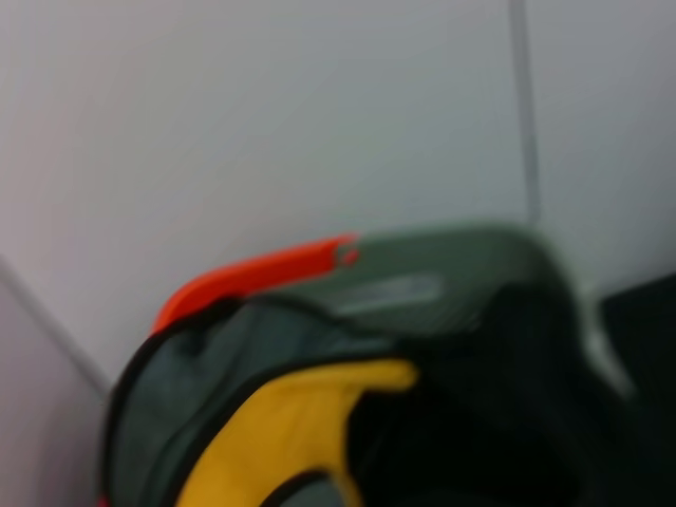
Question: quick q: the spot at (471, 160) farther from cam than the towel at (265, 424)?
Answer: yep

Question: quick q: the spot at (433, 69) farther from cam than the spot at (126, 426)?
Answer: yep

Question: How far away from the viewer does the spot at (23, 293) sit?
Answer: roughly 0.429 meters

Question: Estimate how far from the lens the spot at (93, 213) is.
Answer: roughly 0.434 meters

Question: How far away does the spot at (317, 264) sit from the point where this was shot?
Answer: roughly 0.436 meters

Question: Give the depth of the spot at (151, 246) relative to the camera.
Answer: roughly 0.454 meters

